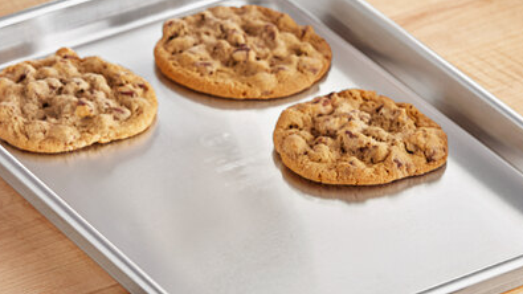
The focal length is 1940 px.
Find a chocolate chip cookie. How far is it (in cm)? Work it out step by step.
Pixel: (242, 53)
Opposite edges: (155, 48), (330, 58)
Span in the image = sqrt((330 - 155)^2 + (58 - 48)^2) = 175 px
True span: about 7.4 cm
Distance from the camera = focal length * true span / span in the image = 1940 * 7.4 / 175 = 82.0 cm
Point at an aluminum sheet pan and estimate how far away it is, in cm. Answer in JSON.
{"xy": [246, 203], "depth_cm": 74.6}
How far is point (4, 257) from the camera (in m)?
0.720
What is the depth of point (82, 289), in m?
0.706
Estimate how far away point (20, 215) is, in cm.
74.2
